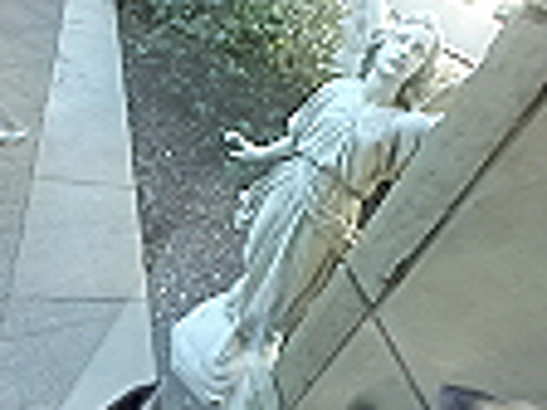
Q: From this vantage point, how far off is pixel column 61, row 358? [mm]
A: approximately 1429 millimetres
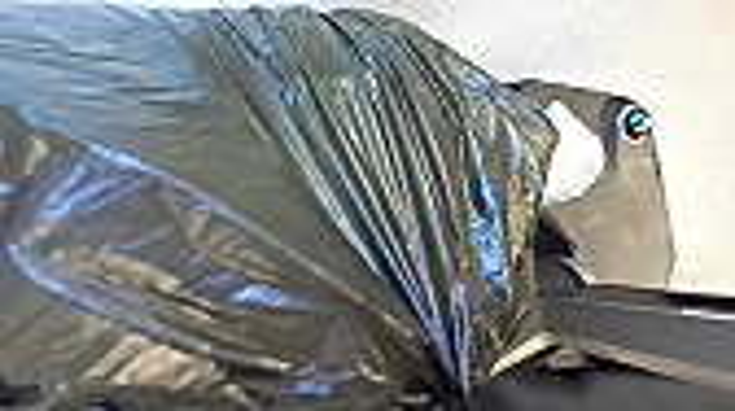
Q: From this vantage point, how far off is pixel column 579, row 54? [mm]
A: approximately 905 millimetres
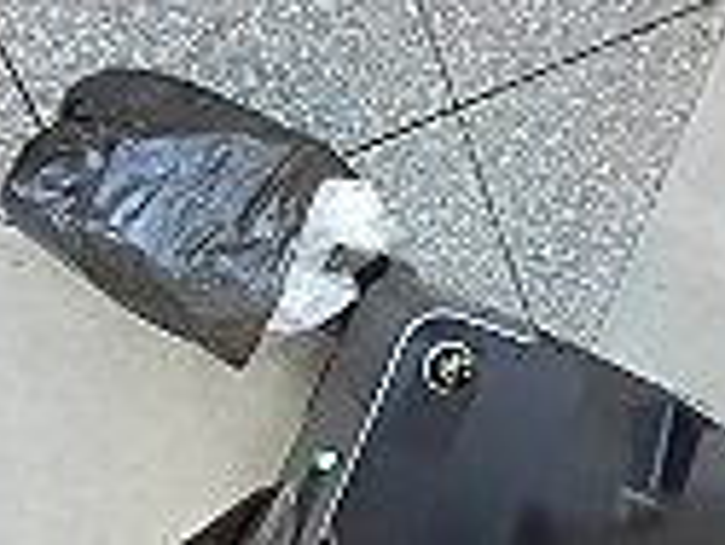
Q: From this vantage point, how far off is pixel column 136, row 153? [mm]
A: approximately 515 millimetres
